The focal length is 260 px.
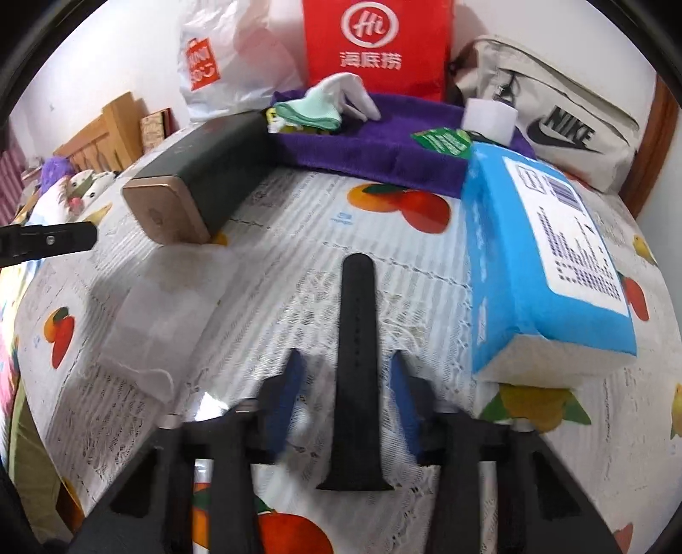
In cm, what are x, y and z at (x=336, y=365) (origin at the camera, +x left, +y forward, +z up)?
(0.5, 12.5, -3.7)

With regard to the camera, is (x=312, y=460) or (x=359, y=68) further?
(x=359, y=68)

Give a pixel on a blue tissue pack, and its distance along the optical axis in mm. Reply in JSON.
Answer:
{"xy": [550, 264], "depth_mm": 87}

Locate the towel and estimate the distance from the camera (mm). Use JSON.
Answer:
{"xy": [383, 149], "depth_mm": 190}

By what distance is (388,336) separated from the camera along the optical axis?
134mm

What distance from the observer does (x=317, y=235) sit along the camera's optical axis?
0.179m

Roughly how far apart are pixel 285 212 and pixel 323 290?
0.081 meters

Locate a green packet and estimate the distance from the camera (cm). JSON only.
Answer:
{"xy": [443, 140], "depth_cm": 24.0}

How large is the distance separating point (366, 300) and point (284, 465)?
0.096 meters

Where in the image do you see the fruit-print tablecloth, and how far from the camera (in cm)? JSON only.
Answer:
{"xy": [298, 221], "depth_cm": 18.8}

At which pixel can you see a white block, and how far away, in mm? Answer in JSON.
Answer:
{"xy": [490, 119], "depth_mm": 218}

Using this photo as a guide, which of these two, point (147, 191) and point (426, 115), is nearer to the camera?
point (147, 191)

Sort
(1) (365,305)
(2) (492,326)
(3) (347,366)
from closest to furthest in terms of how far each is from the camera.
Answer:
(2) (492,326) < (3) (347,366) < (1) (365,305)

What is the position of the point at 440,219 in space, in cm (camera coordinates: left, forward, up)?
(-7.1, 18.7, 5.4)

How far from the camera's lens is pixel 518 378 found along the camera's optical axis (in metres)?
0.103

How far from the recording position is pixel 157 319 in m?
0.138

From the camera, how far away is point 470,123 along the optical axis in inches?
10.07

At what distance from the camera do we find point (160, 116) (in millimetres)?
527

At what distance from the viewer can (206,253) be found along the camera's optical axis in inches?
6.49

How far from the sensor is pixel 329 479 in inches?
3.57

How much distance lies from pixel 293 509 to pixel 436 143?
313mm

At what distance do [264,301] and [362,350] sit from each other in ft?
0.208

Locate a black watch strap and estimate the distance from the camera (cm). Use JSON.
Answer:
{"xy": [357, 336], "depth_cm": 13.1}
